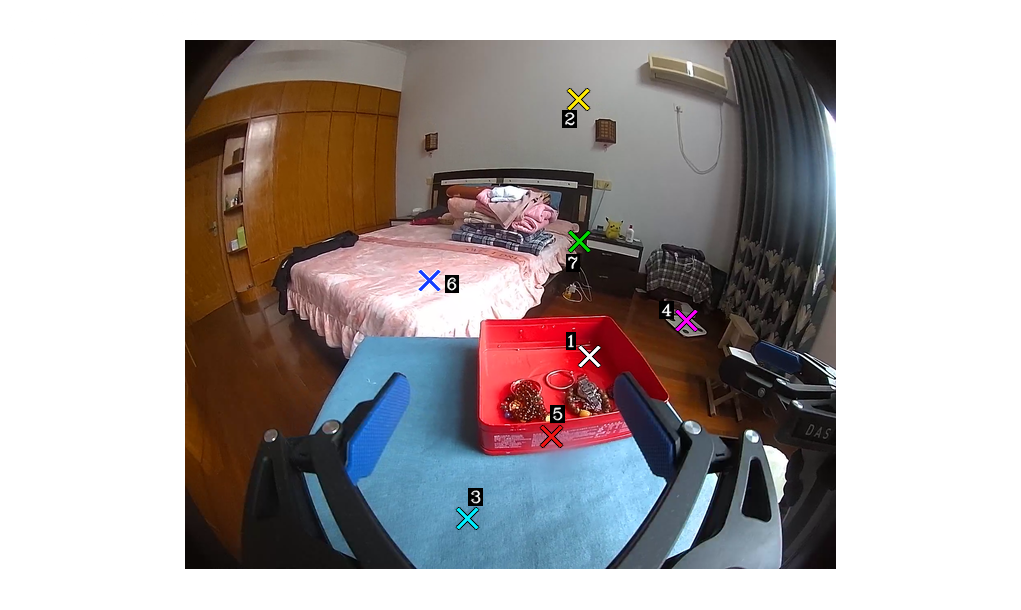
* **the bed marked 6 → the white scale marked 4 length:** 183.8 cm
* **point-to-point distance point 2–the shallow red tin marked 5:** 272.8 cm
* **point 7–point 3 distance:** 231.3 cm
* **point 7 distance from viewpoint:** 223.9 cm
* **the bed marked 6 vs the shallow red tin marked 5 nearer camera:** The shallow red tin
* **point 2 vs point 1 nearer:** Point 1
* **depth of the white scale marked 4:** 162.6 cm
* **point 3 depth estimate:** 19.0 cm
